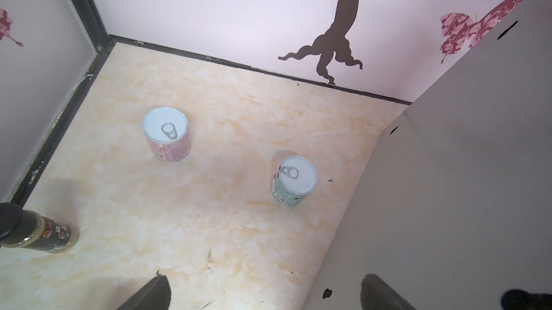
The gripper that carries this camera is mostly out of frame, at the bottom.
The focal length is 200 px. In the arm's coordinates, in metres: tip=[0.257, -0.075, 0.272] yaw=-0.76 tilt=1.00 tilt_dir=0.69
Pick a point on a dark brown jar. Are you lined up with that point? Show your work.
Dark brown jar: at (36, 227)
Spot straight below the gripper: (229, 295)
Offset right in the picture ~ -0.236 m
Offset up in the picture ~ 0.067 m
Picture right, in the arm's axes = (cos(yaw), sin(yaw)) = (cos(-0.76), sin(-0.76)) = (0.725, -0.689)
Picture up, in the arm's axes = (-sin(yaw), cos(yaw)) = (0.689, 0.725)
Move = offset right * picture right + offset up * picture up = -0.236 * (0.725, -0.689) + 0.067 * (0.689, 0.725) = (-0.125, 0.211) m
New position = tip + move = (0.257, -0.075) + (-0.125, 0.211) = (0.132, 0.136) m
Distance to move = sqrt((-0.125)**2 + 0.211**2) = 0.245 m
Lined up (within 0.02 m)? 0.245 >= 0.02, so no
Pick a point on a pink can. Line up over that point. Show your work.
Pink can: at (166, 129)
Spot straight below the gripper: (229, 295)
Offset right in the picture ~ -0.131 m
Offset up in the picture ~ 0.236 m
Picture right, in the arm's axes = (cos(yaw), sin(yaw)) = (cos(-0.76), sin(-0.76)) = (0.725, -0.689)
Picture up, in the arm's axes = (-sin(yaw), cos(yaw)) = (0.689, 0.725)
Move = offset right * picture right + offset up * picture up = -0.131 * (0.725, -0.689) + 0.236 * (0.689, 0.725) = (0.068, 0.261) m
New position = tip + move = (0.257, -0.075) + (0.068, 0.261) = (0.325, 0.186) m
Distance to move = sqrt(0.068**2 + 0.261**2) = 0.270 m
Lined up to begin with (within 0.02 m)? 0.270 >= 0.02, so no
